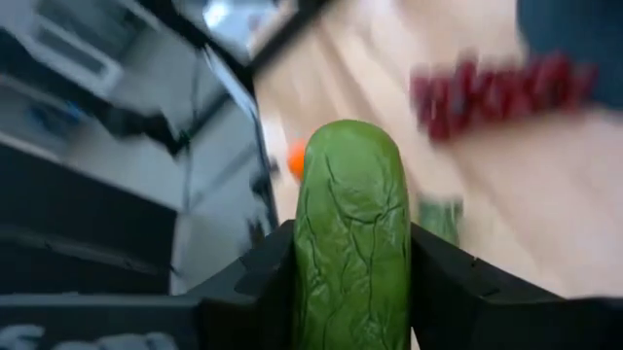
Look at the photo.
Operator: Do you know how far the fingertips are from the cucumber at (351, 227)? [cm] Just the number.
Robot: 2.9
